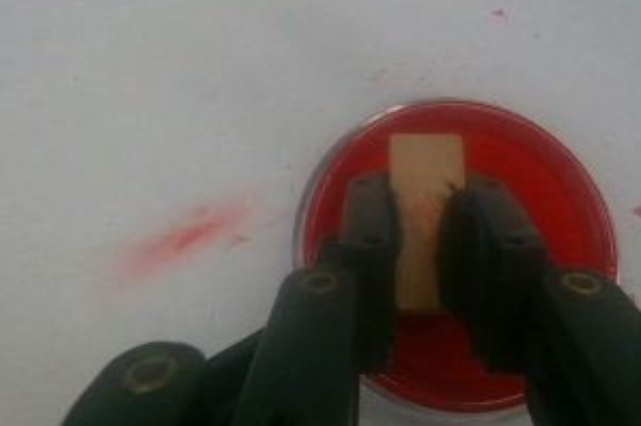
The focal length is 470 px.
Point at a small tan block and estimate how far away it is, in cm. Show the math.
Position in the image: (424, 171)
Edge pixels: (428, 134), (428, 313)
Size in the image = 313 − 134 = 179 px
Actual size ≈ 3.5 cm
Distance = focal length × actual size / size in the image = 470 × 3.5 / 179 = 9.2 cm
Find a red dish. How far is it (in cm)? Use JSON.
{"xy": [558, 199], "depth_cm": 11.7}
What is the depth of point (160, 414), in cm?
5.3
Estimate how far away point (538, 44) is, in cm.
14.8
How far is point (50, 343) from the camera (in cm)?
11.3
